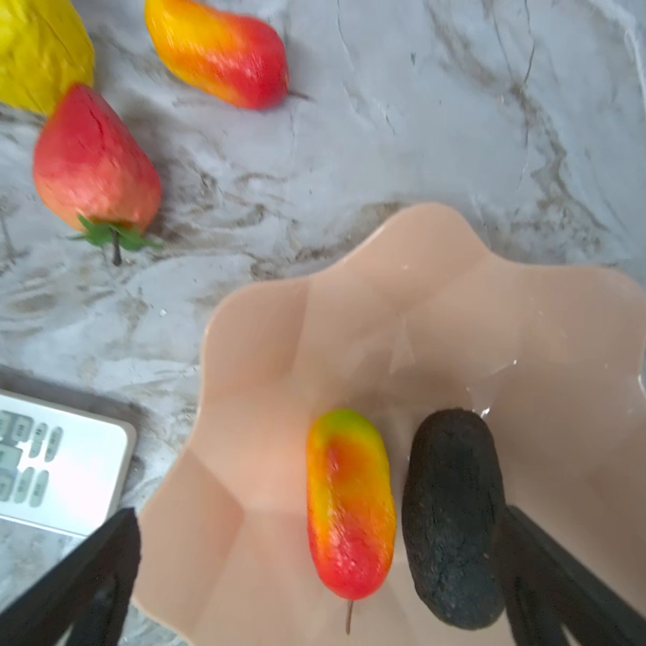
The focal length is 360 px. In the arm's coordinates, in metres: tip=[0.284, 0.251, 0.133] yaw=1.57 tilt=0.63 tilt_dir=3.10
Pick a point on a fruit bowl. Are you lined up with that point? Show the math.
Fruit bowl: at (428, 326)
Where the gripper would land if lowered vertically: (310, 461)
Gap right in the image ≈ 0.064 m
Gap up in the image ≈ 0.062 m
Image right, in the arm's axes = (cos(yaw), sin(yaw)) = (cos(1.57), sin(1.57)) = (0.001, 1.000)
Image up, in the arm's axes = (-sin(yaw), cos(yaw)) = (-1.000, 0.001)
Move = gap right · image right + gap up · image up = 0.064 · (0.001, 1.000) + 0.062 · (-1.000, 0.001) = (-0.062, 0.064) m
New position = tip + move = (0.284, 0.251) + (-0.062, 0.064) = (0.222, 0.315) m
Length of the move = √((-0.062)² + 0.064²) = 0.089 m
Lined up (within 0.02 m)? 0.089 ≥ 0.02, so no
